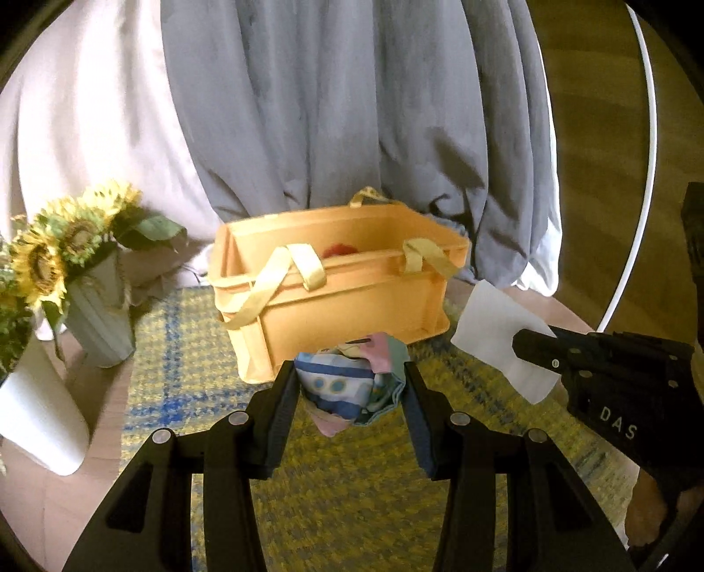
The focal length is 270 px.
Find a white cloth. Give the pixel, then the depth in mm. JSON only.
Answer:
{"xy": [500, 339], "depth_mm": 151}

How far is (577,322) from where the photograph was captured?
39.2 centimetres

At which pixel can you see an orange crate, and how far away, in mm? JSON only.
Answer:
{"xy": [353, 304], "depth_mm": 292}

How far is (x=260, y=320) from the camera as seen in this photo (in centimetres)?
25.6

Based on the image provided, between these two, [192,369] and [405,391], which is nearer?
[405,391]

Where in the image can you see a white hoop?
(653,132)

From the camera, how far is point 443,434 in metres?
0.074

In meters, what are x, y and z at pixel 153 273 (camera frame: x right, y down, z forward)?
(-0.391, -0.053, 0.441)

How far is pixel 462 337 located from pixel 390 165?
426 millimetres

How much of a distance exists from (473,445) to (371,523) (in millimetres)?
180

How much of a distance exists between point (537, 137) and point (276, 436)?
535 mm

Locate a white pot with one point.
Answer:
(36, 422)

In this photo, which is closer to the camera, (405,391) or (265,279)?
(405,391)

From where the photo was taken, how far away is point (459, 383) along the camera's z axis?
11.71 inches

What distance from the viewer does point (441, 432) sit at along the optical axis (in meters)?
0.074

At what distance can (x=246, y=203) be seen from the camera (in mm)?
417

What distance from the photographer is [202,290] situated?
42.9cm

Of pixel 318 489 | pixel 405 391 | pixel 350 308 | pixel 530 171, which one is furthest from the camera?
pixel 530 171

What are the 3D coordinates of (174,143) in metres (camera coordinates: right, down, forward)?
(-0.315, -0.283, 0.355)

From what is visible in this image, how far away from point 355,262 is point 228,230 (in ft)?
0.688

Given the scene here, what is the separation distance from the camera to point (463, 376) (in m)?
0.306

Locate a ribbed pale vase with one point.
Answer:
(100, 326)
